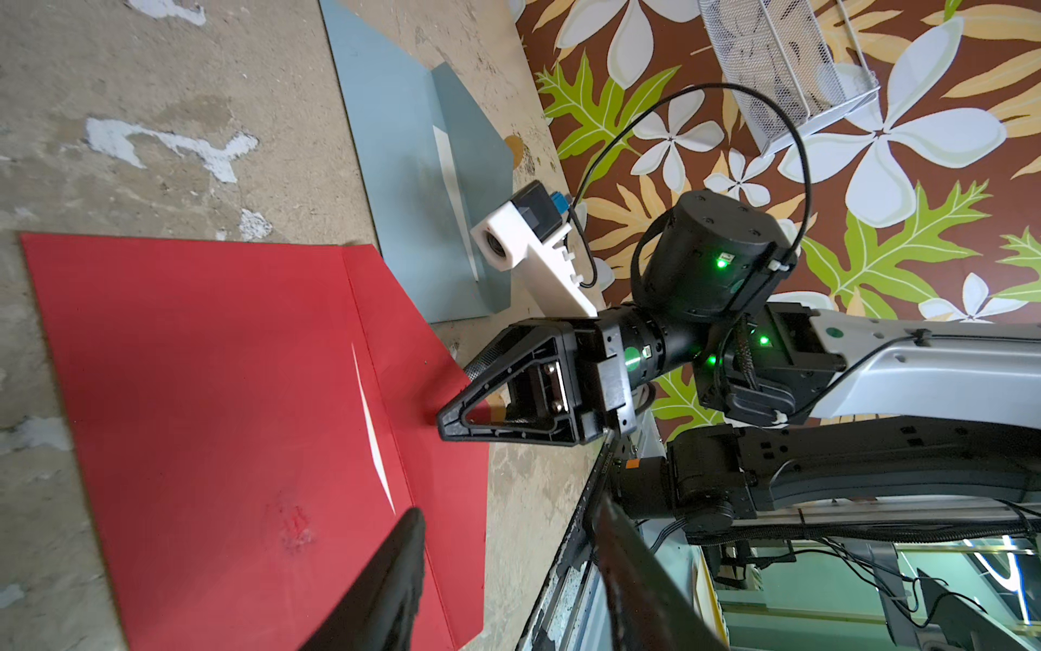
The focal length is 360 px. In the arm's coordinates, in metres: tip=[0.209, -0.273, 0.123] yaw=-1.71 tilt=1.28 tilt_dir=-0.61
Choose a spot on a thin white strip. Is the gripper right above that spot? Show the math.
Thin white strip: pixel (369, 423)
Going straight down, the gripper lands at: (288, 540)
Error right in the picture ≈ 0.027 m
Error up in the picture ≈ 0.051 m
Picture right, in the arm's axes = (cos(yaw), sin(yaw)) = (cos(-1.71), sin(-1.71)) = (-0.139, -0.990)
Picture up, in the arm's axes = (-sin(yaw), cos(yaw)) = (0.990, -0.139)
Move = error right × picture right + error up × picture up = 0.027 × (-0.139, -0.990) + 0.051 × (0.990, -0.139) = (0.047, -0.034) m
New position = tip + move = (0.209, -0.273) + (0.047, -0.034) = (0.256, -0.307) m
Distance to move = √(0.047² + (-0.034)²) = 0.058 m
Lined up (within 0.02 m)? 0.058 ≥ 0.02, so no
